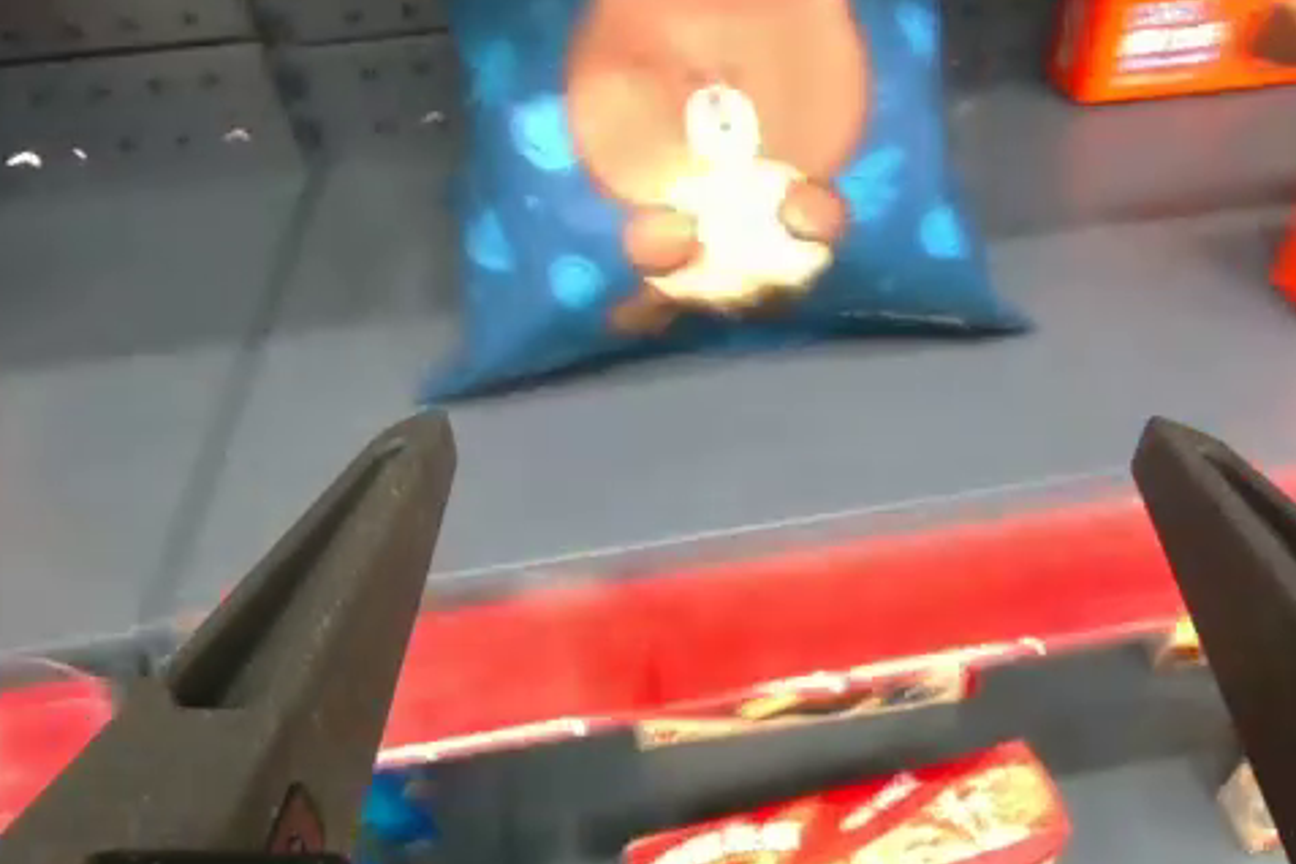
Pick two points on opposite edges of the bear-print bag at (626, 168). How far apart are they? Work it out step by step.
True size ≈ 15.7 cm
Edge pixels: (455, 189), (943, 131)
Size in the image = √((943 − 455)² + (189 − 131)²) = 491 px
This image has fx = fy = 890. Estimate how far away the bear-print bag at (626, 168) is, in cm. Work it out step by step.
Distance = focal length × true size / size in the image = 890 × 15.7 / 491 = 28.5 cm
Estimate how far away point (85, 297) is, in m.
0.365
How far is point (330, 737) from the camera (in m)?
0.085
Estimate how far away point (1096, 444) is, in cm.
27.7
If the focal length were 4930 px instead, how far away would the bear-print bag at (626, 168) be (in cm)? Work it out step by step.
Distance = focal length × true size / size in the image = 4930 × 15.7 / 491 = 157.6 cm
